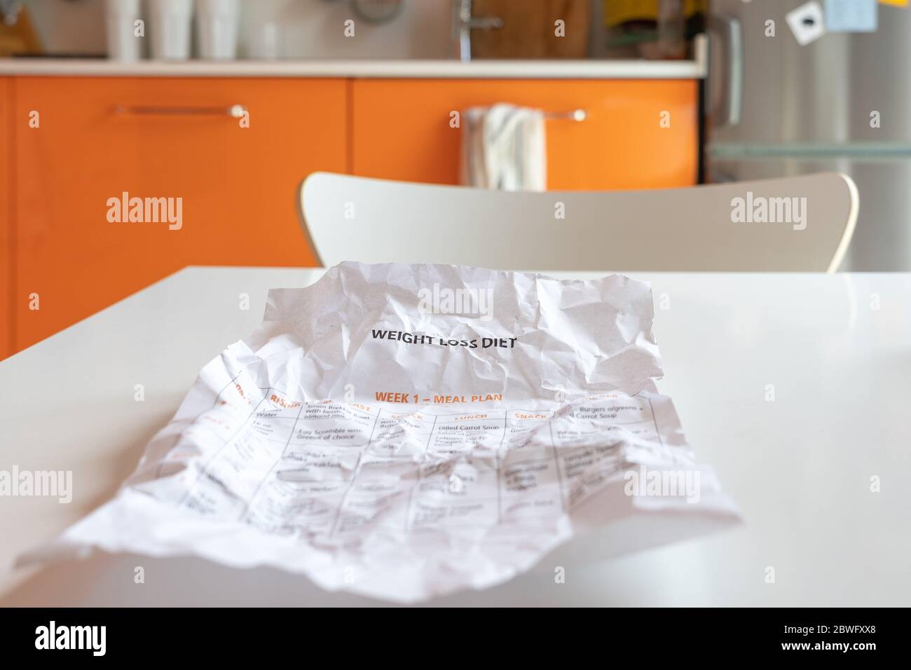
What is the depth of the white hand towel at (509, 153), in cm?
215.0
